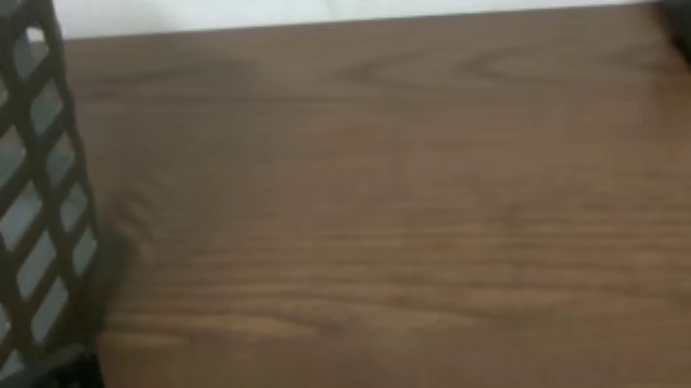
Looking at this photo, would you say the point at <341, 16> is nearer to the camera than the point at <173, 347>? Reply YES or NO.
NO
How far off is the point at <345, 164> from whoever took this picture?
Close to 0.432 m.
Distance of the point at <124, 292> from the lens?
Estimated at 0.370 m.
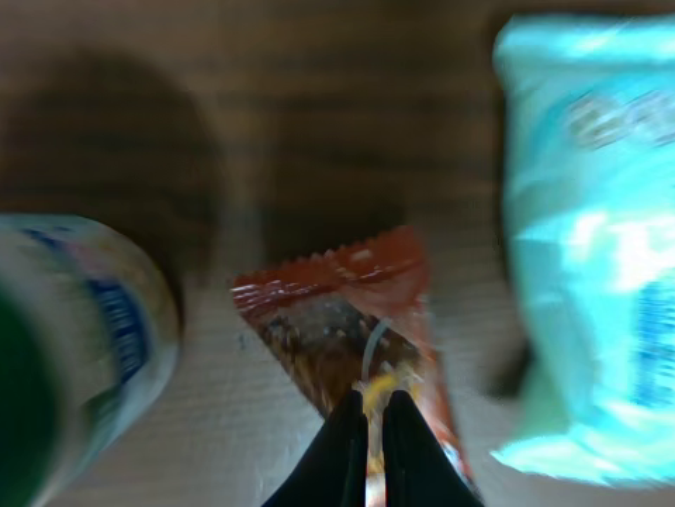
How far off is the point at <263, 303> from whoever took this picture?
Close to 0.126 m.
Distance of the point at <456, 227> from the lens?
Estimated at 0.137 m.
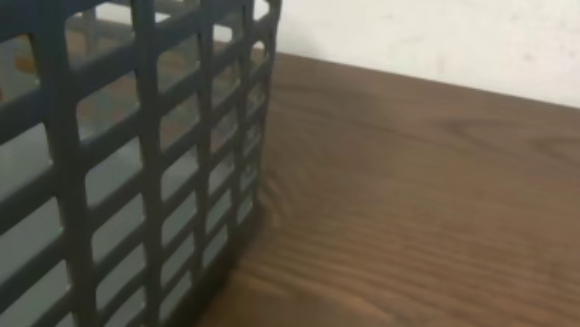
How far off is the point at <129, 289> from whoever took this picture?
Close to 0.218 m.
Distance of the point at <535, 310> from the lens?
Estimated at 0.319 m.
